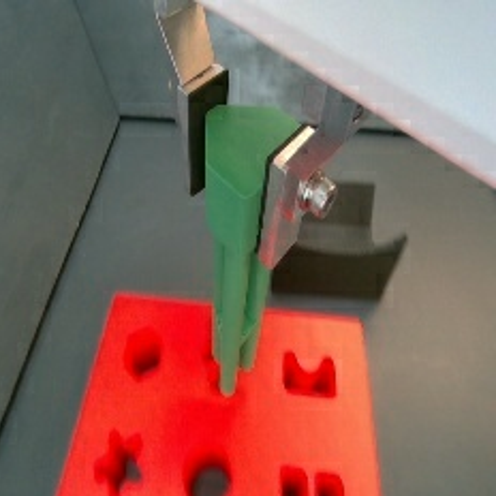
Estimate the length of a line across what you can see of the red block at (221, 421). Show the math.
Actual size ≈ 22.5 cm
Edge pixels: (80, 421), (370, 421)
Size in pixels = 370 - 80 = 290 px
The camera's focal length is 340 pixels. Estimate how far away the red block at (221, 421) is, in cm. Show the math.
Distance from the camera = focal length * actual size / size in pixels = 340 * 22.5 / 290 = 26.4 cm
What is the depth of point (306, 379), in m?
0.28
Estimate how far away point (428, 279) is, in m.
0.37
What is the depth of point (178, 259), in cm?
39.8
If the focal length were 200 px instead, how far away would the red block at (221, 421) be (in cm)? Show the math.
Distance from the camera = focal length * actual size / size in pixels = 200 * 22.5 / 290 = 15.5 cm
